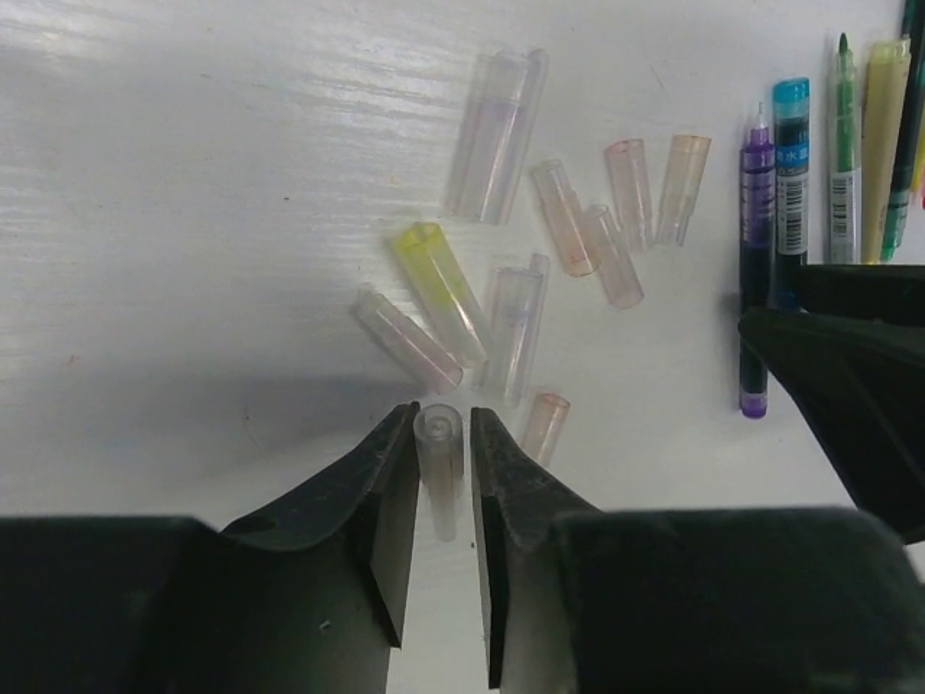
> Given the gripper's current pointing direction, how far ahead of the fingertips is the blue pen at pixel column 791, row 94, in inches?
3.7 in
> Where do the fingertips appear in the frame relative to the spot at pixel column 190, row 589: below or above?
Above
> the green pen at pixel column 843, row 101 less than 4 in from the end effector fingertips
No
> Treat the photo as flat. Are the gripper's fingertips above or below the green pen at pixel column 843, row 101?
Below
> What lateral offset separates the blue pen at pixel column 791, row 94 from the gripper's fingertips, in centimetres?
Right 11.0 cm
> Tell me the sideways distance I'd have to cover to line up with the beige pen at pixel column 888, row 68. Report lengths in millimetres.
Right 152 mm
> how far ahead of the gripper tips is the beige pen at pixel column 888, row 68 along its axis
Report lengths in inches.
4.6 in
